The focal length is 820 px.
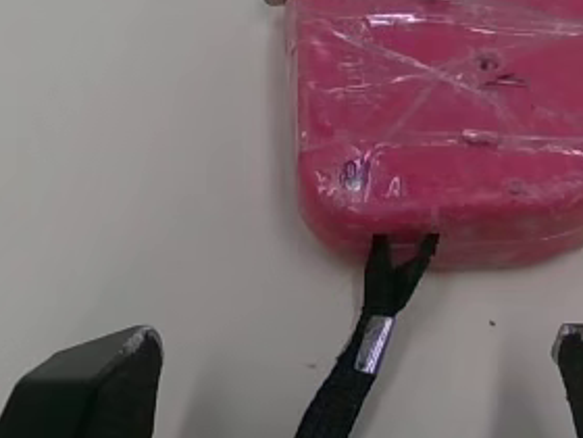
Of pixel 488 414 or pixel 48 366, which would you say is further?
pixel 488 414

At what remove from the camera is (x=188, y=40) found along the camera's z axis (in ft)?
0.503

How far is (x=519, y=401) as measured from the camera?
11.3 cm

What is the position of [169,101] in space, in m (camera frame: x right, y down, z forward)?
(-0.022, -0.020, 0.145)

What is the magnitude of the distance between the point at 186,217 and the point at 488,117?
0.163 ft

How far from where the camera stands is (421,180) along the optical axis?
11.8 centimetres

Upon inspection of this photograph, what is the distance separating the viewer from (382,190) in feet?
0.388

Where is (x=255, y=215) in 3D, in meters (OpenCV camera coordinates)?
(-0.006, 0.000, 0.131)

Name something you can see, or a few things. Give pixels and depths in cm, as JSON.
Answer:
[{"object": "tape measure", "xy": [465, 109], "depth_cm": 12.6}]

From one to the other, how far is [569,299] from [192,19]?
8.6 centimetres

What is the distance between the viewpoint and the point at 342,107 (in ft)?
0.417

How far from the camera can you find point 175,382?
11.4cm

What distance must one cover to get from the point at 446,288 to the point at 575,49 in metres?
0.045

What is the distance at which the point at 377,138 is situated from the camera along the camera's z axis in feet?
0.405

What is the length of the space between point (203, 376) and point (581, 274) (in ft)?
0.199

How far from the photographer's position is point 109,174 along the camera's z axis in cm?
13.6

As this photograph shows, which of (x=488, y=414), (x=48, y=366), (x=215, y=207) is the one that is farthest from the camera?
(x=215, y=207)

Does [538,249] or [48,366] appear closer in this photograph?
[48,366]
